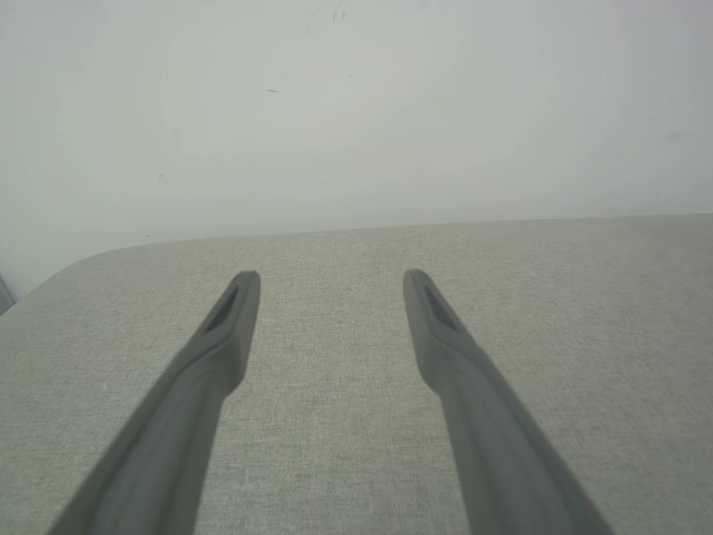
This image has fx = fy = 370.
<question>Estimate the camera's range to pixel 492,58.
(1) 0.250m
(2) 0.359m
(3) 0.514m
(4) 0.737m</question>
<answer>(3) 0.514m</answer>
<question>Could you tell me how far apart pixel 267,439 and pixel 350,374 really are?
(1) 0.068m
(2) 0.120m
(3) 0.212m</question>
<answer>(1) 0.068m</answer>
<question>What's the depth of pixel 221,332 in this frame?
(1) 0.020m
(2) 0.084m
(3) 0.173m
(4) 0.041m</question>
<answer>(2) 0.084m</answer>
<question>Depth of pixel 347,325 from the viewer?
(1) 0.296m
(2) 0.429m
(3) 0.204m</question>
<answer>(1) 0.296m</answer>
